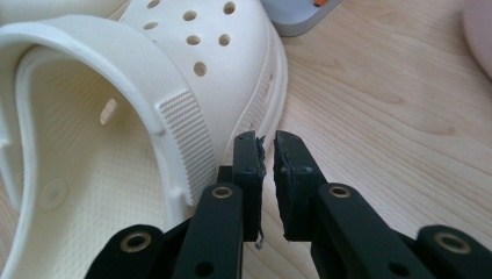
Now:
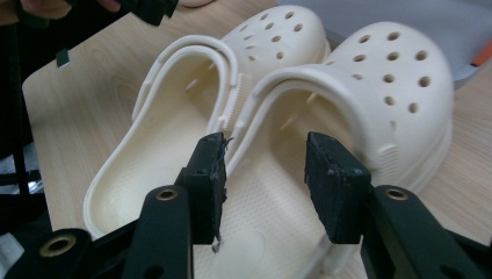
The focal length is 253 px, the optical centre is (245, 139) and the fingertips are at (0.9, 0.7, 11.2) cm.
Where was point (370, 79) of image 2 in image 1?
[168, 22]
